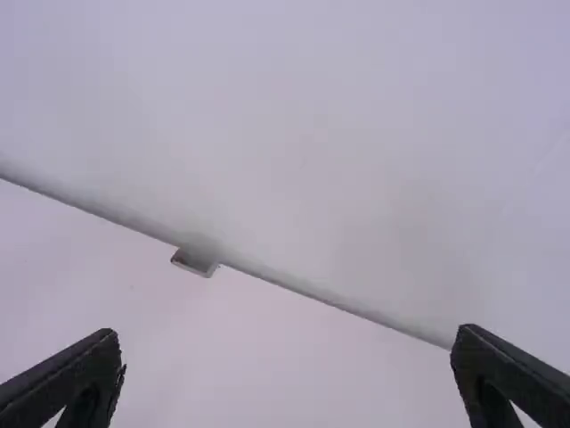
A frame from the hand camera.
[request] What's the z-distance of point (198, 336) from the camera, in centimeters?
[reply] roughly 42.8 cm
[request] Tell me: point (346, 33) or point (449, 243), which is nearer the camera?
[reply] point (346, 33)
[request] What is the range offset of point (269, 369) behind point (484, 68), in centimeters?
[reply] roughly 12.7 cm
